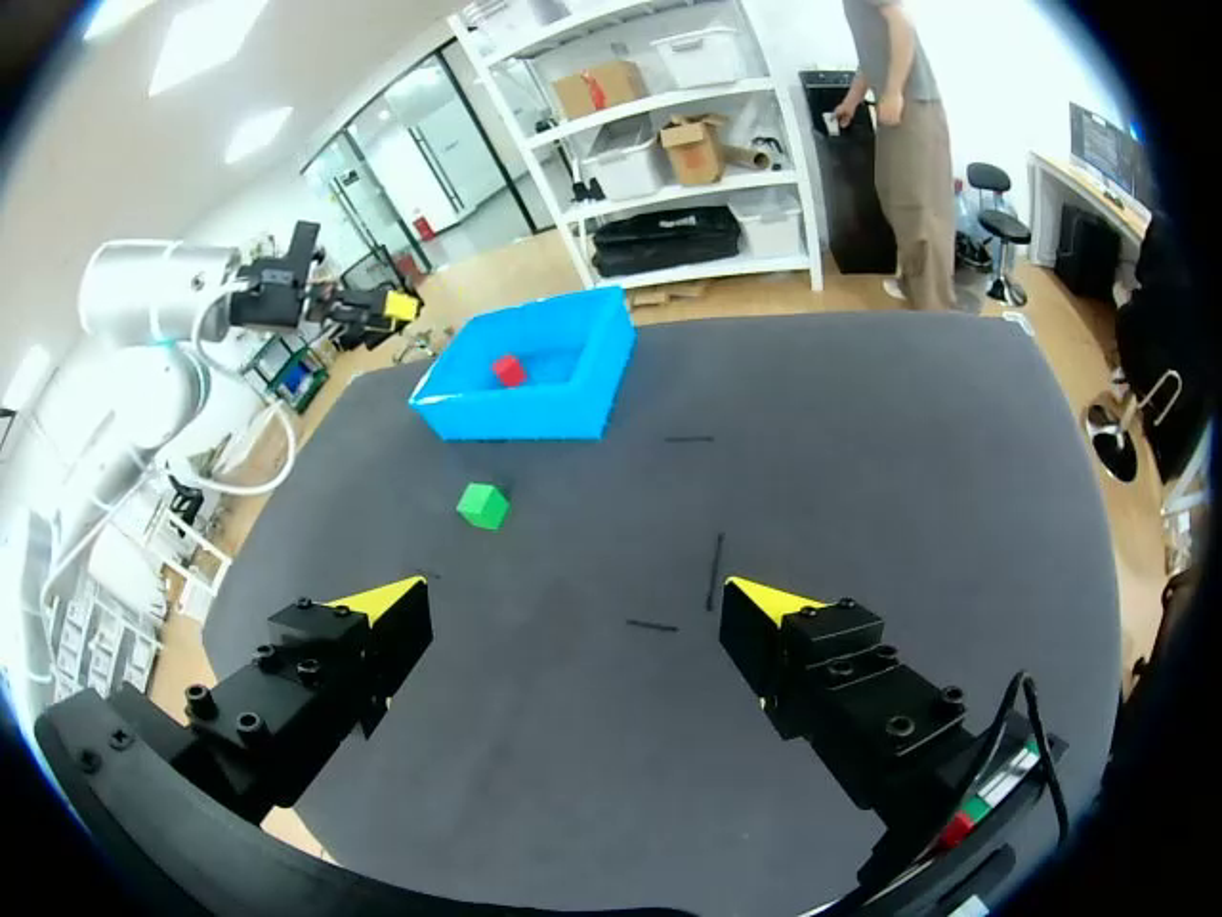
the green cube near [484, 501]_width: 0.046 m.
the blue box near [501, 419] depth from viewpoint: 0.401 m.
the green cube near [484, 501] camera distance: 0.350 m.
